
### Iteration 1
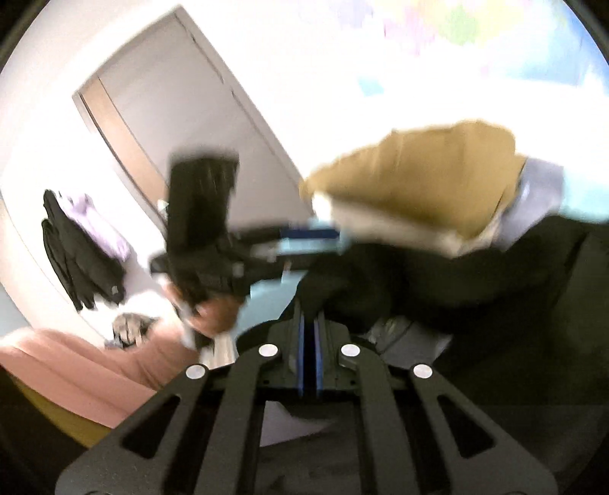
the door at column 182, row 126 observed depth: 42.9 inches.
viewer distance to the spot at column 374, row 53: 12.4 inches.
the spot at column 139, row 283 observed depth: 52.2 inches.

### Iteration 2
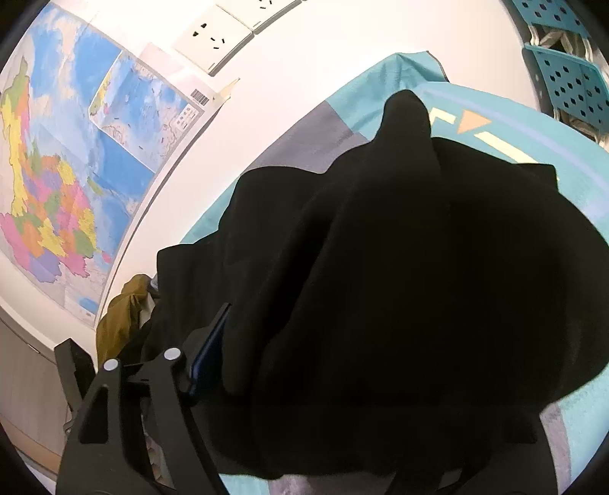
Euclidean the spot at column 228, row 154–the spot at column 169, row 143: 3.8 inches.
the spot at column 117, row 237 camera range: 14.1 inches.
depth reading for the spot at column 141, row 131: 10.0 inches.

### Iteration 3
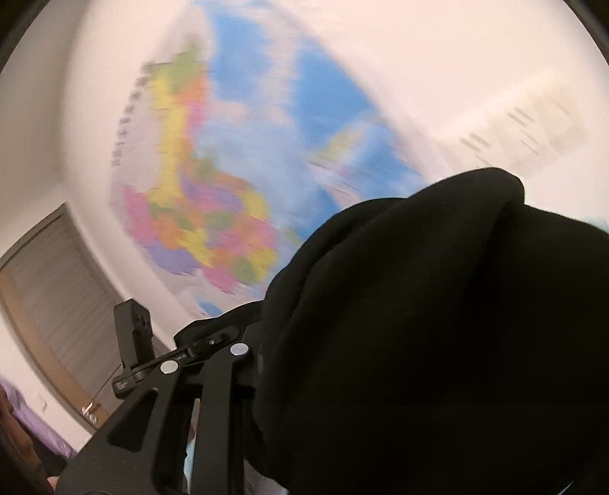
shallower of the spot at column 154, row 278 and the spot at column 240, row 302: The spot at column 240, row 302.
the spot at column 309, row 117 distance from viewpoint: 10.9 inches.
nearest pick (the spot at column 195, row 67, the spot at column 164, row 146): The spot at column 195, row 67.
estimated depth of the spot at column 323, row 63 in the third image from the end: 18.3 inches.
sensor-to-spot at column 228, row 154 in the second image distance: 12.2 inches.
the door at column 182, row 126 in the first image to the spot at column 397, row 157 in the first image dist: 51.8 inches.
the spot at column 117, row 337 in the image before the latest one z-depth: 11.0 inches.
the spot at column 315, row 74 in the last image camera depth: 9.4 inches.
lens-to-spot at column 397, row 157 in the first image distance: 9.8 inches.
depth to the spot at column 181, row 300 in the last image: 29.7 inches.
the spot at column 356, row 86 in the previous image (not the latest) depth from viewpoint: 10.1 inches.
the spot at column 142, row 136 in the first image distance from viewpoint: 40.7 inches.
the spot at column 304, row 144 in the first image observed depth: 40.9 inches.
